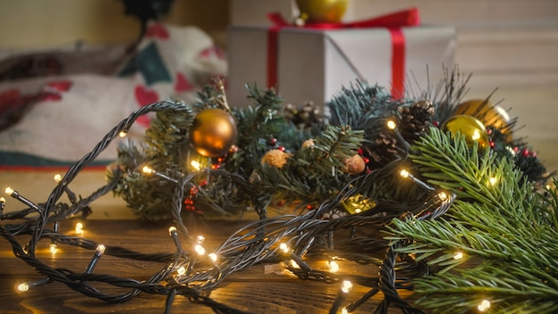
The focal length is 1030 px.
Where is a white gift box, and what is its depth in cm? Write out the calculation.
Location: (334, 60)
Edges: (229, 67), (454, 54)
Size in pixels = √((454 - 229)² + (67 - 54)²) = 225 px
Actual size ≈ 27.7 cm
Distance from the camera = focal length × actual size / size in pixels = 1030 × 27.7 / 225 = 126.8 cm
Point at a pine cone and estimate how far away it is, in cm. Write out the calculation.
Location: (415, 119)
Edges: (405, 138), (427, 101)
Size in pixels = √((427 - 405)² + (138 - 101)²) = 43 px
Actual size ≈ 3.8 cm
Distance from the camera = focal length × actual size / size in pixels = 1030 × 3.8 / 43 = 91.0 cm
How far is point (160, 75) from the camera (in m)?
1.651
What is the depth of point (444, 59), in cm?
130.4
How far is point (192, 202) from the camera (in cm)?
90.4
